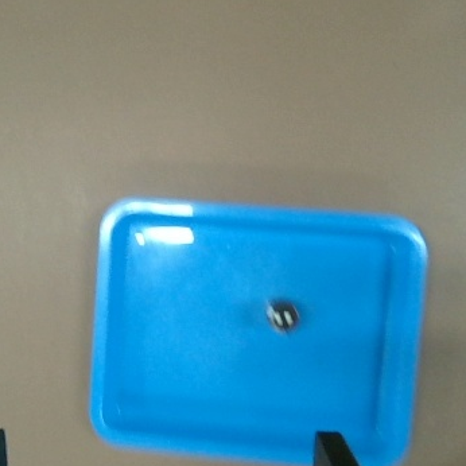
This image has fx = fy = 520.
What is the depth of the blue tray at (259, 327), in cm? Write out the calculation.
True size ≈ 33.7 cm
Edges: (95, 320), (417, 347)
Size in the image = sqrt((417 - 95)^2 + (347 - 320)^2) = 323 px
Depth = focal length * true size / size in the image = 520 * 33.7 / 323 = 54.3 cm
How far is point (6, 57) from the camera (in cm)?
57.6
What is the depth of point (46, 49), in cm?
57.2
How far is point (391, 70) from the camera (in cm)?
54.5
